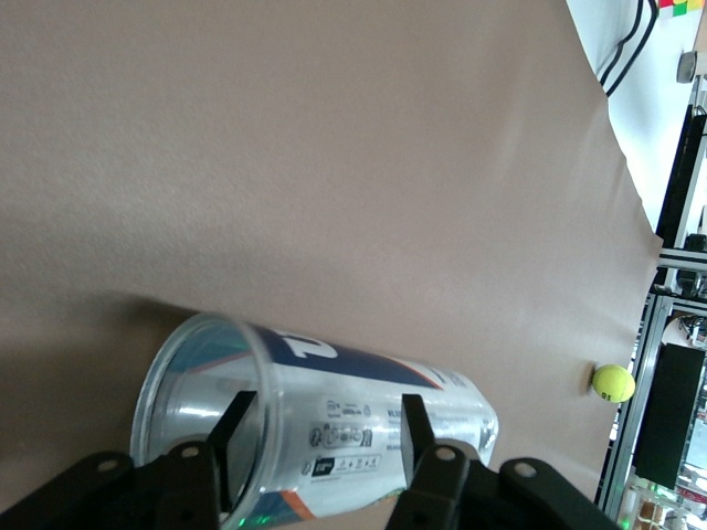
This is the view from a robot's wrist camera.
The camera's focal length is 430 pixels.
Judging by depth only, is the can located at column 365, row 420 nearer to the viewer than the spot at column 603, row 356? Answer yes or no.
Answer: Yes
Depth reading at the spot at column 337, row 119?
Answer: About 0.220 m
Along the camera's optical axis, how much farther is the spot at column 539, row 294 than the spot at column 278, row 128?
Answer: About 0.299 m
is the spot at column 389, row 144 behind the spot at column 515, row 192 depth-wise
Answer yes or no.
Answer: No
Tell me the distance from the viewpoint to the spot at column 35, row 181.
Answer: About 0.132 m
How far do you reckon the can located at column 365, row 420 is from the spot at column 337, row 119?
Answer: About 0.147 m
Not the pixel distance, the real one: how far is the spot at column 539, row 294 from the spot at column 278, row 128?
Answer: About 0.399 m
